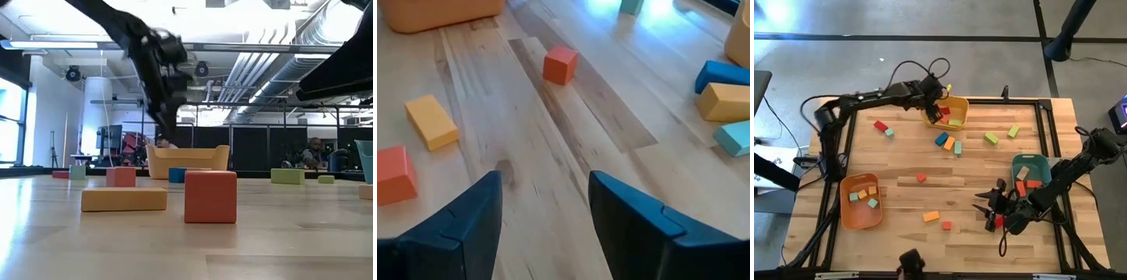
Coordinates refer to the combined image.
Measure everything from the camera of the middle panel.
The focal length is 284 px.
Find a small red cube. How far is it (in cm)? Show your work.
Position in the image: (560, 65)
Edge pixels: (554, 82), (565, 46)
Size in pixels = √((565 − 554)² + (82 − 46)²) = 38 px
Actual size ≈ 4.4 cm
Depth = focal length × actual size / size in pixels = 284 × 4.4 / 38 = 32.9 cm
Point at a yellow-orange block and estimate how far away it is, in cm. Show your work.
Position in the image: (431, 122)
Edge pixels: (417, 131), (446, 112)
Size in pixels = √((446 − 417)² + (131 − 112)²) = 35 px
Actual size ≈ 3.2 cm
Depth = focal length × actual size / size in pixels = 284 × 3.2 / 35 = 26.0 cm
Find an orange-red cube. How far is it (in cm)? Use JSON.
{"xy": [392, 174], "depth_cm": 20.1}
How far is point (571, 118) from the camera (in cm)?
29.4
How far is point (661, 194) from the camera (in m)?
0.235
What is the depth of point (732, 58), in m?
0.382
